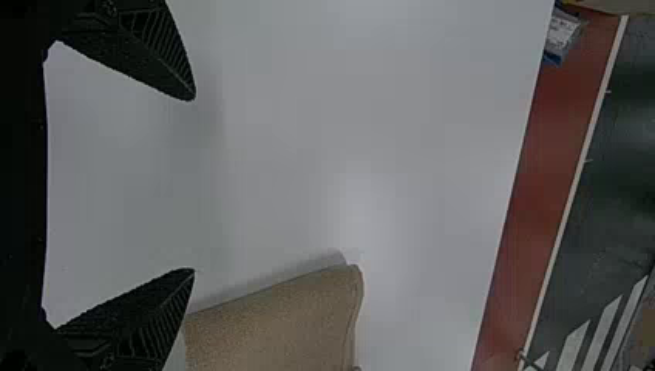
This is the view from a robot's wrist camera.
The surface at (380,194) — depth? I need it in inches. about 13.9in
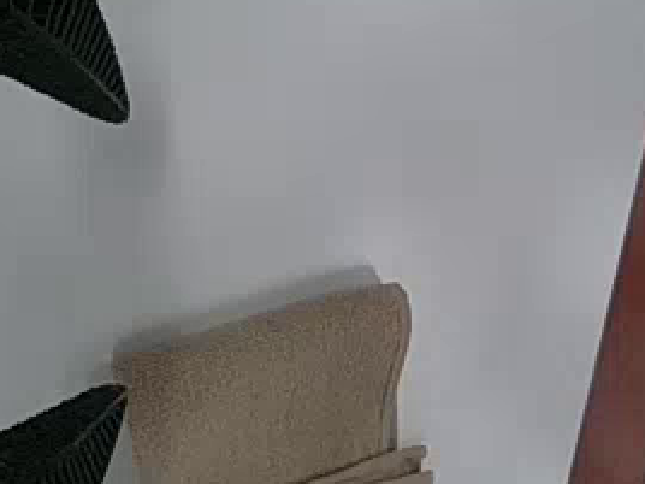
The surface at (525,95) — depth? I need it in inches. about 14.0in
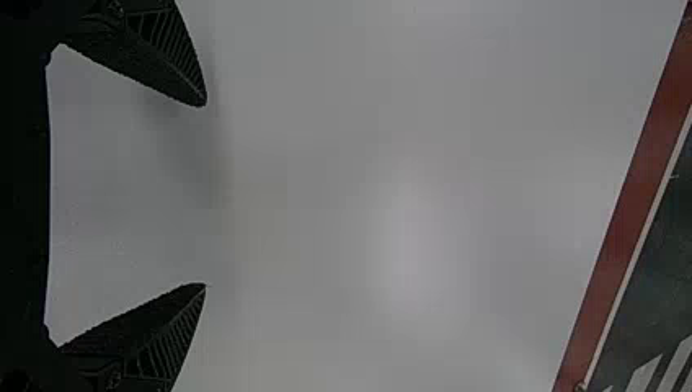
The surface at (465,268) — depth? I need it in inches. about 13.5in
